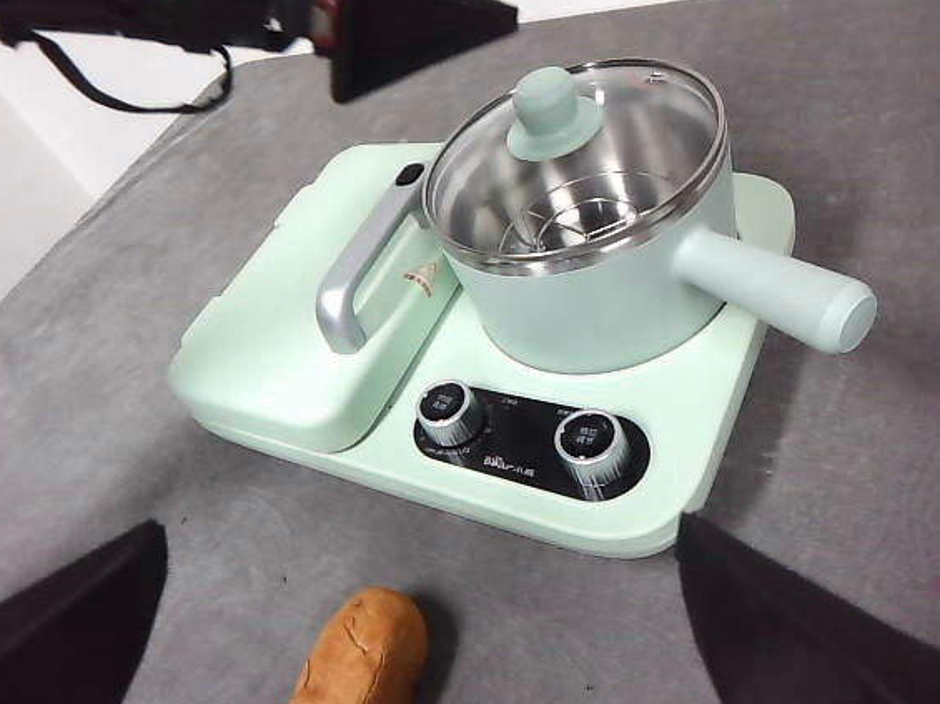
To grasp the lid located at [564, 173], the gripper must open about 96 mm.
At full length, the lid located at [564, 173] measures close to 150 mm.
